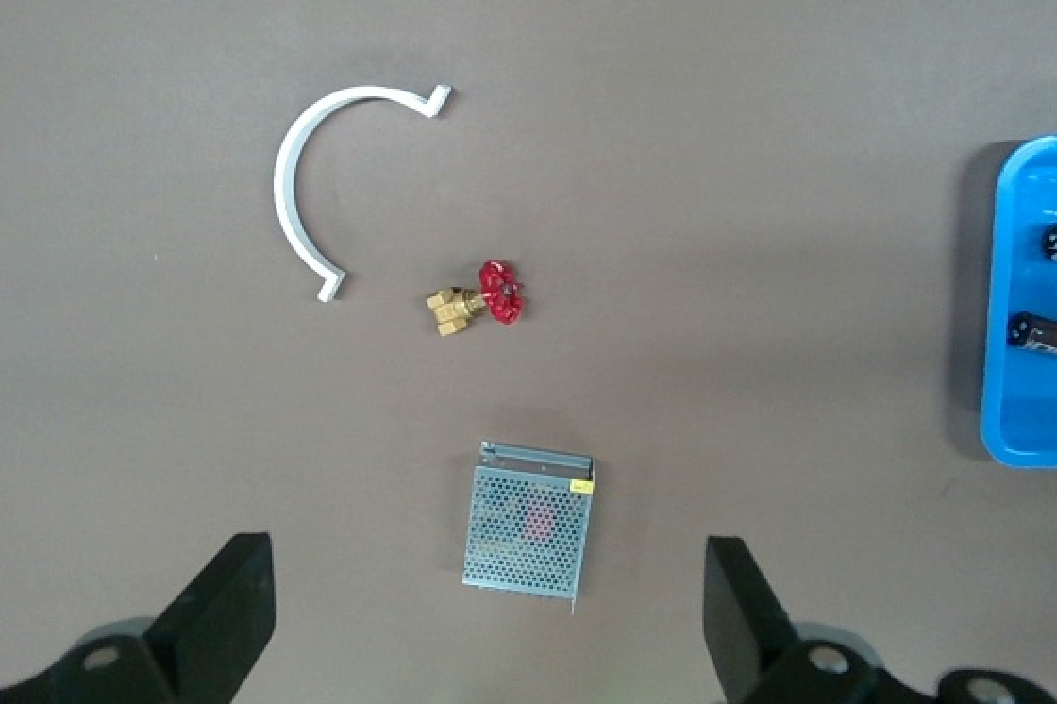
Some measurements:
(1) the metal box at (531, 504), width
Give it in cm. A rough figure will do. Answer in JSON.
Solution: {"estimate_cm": 10}
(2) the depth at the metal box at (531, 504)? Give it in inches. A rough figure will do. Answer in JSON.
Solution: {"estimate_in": 24}
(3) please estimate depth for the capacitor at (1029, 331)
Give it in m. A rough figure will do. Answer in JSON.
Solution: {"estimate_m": 0.57}
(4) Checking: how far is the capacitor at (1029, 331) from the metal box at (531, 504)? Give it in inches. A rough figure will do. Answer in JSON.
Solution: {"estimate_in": 17}
